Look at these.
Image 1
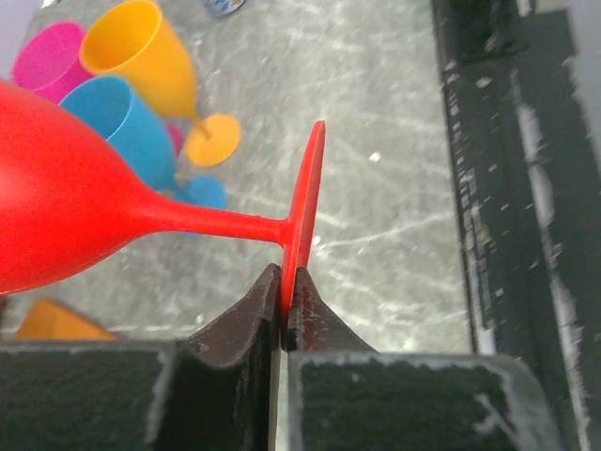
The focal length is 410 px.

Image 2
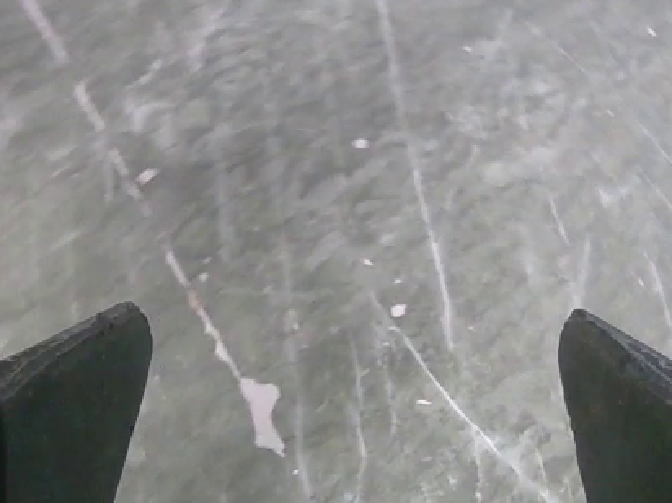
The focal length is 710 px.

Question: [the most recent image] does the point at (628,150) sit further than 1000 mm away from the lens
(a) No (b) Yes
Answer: a

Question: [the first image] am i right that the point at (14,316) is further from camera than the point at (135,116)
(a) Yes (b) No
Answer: a

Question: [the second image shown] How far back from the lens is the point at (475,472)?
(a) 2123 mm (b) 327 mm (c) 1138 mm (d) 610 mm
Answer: b

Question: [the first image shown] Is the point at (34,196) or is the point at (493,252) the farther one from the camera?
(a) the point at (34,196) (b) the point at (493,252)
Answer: b

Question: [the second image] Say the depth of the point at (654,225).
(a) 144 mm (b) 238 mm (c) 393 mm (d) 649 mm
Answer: c

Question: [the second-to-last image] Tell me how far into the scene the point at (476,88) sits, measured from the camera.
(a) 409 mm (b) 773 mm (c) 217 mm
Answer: a

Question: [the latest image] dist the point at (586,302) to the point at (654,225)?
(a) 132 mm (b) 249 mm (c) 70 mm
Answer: c

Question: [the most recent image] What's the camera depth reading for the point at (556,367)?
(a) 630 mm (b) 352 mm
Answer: b

